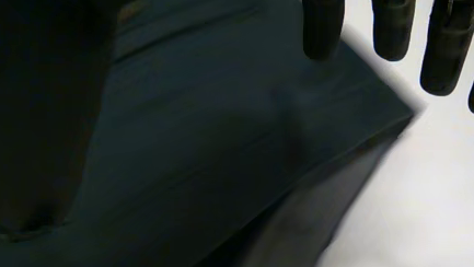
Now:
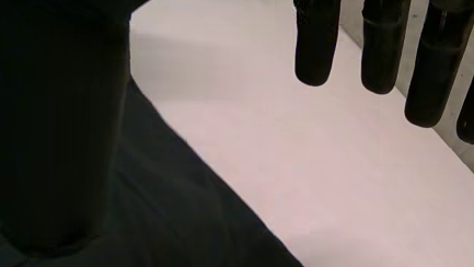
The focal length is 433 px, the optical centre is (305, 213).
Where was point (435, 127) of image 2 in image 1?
out of view
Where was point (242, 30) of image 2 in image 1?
out of view
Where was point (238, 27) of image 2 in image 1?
out of view
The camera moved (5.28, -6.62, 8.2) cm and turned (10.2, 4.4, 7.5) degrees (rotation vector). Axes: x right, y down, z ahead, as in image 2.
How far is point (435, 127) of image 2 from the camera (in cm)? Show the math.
In image 1: out of view, so can't triangulate
Depth ≈ 68.5 cm
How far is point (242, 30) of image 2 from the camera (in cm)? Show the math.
In image 1: out of view, so can't triangulate
Depth ≈ 56.8 cm
